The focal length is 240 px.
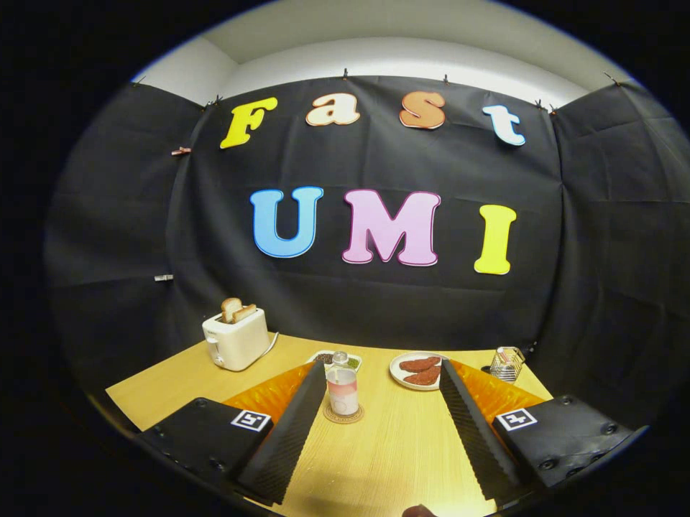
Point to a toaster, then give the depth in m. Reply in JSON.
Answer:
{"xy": [236, 340], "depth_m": 0.579}

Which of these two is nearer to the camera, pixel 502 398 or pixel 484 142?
pixel 502 398

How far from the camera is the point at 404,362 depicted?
641 millimetres

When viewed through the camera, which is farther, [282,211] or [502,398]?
[282,211]

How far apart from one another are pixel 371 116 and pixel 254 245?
2.654ft

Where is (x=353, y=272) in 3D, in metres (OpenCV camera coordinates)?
(0.030, 0.060, 0.884)

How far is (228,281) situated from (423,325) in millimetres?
866

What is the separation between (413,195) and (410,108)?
513mm

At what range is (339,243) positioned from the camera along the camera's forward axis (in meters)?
0.888

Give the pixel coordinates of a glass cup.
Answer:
(507,362)

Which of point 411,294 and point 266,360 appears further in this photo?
point 411,294

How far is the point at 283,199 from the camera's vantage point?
920 millimetres

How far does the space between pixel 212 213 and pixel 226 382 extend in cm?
83.9

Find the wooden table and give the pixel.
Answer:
(389, 445)

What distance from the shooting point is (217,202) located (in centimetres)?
97.9

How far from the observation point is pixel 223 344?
1.846 ft

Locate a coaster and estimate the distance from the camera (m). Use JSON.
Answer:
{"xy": [343, 414], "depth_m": 0.401}

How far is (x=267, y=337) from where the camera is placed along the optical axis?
0.740 m

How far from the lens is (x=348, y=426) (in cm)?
37.3

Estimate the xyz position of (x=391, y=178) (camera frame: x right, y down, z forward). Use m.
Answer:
(0.168, -0.357, 0.850)

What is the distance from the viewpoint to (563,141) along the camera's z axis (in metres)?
0.667
